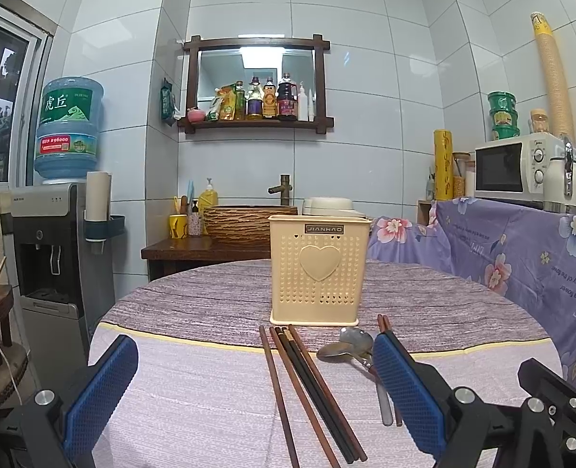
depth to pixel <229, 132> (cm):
141
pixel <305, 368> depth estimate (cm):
30
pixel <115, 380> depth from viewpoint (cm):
8
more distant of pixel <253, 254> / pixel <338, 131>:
pixel <338, 131>
